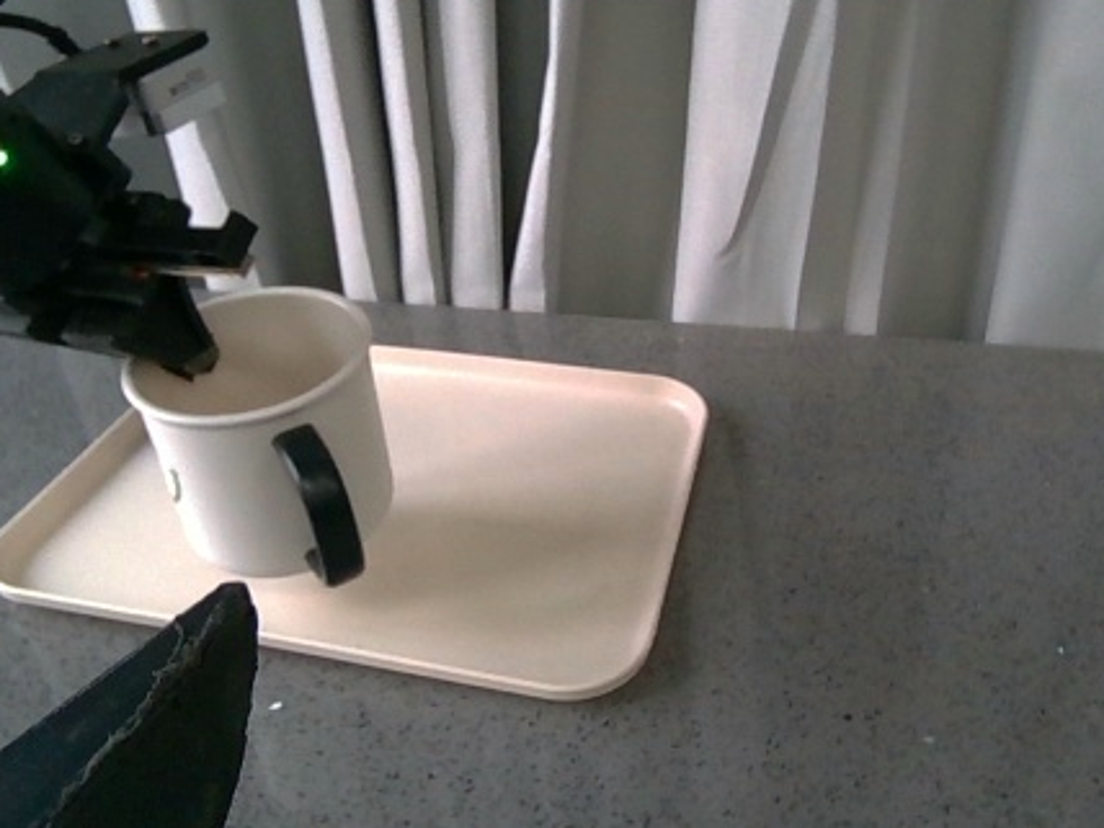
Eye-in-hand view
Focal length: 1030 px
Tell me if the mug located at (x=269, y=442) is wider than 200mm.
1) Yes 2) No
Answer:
2)
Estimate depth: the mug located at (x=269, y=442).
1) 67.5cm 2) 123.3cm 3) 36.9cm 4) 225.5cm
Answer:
3)
